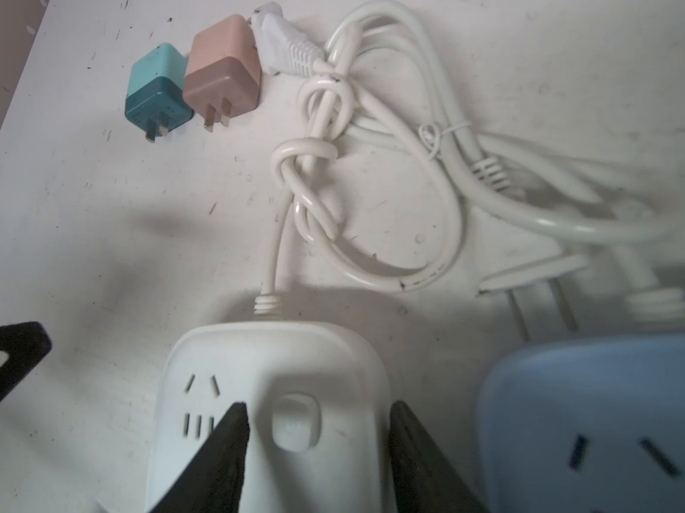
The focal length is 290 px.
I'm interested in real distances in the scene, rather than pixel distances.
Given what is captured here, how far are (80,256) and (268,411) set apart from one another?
22.4 centimetres

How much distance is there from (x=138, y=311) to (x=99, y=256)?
70 mm

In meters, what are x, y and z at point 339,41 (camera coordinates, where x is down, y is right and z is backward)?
(-0.099, -0.002, -0.140)

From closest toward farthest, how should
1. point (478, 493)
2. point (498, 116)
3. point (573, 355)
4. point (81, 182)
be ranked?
point (573, 355)
point (478, 493)
point (498, 116)
point (81, 182)

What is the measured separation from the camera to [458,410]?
4.22 inches

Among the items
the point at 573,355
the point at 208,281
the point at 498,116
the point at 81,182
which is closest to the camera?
the point at 573,355

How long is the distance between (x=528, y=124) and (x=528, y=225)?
0.06 m

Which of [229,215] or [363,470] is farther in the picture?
[229,215]

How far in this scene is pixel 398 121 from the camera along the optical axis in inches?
4.87

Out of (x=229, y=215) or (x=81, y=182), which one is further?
(x=81, y=182)

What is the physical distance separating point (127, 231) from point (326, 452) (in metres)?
0.20

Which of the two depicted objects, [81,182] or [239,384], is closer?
[239,384]

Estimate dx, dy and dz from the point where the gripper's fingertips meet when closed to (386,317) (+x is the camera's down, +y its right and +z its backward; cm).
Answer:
(-2.5, 2.7, -2.7)

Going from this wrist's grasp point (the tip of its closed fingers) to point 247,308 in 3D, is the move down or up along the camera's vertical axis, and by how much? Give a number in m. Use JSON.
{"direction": "up", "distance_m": 0.024}

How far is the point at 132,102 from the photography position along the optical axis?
18.2cm

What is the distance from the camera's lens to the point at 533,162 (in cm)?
10.4

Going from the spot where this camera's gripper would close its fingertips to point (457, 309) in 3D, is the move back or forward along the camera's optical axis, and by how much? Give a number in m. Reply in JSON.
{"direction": "forward", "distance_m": 0.019}

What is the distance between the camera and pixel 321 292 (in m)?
0.13

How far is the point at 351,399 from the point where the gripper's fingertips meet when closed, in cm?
1.5

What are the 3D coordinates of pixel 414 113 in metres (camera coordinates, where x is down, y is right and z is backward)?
(-0.062, 0.032, -0.135)

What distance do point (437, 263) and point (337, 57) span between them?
0.332 ft

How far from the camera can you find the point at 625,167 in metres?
0.10

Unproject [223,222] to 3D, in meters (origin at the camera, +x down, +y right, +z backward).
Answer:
(-0.019, -0.070, -0.164)

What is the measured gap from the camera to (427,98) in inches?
5.27

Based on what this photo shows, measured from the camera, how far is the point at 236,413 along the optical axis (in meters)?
0.09

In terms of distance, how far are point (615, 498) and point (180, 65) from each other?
0.890 ft

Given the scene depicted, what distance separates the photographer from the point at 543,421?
75mm
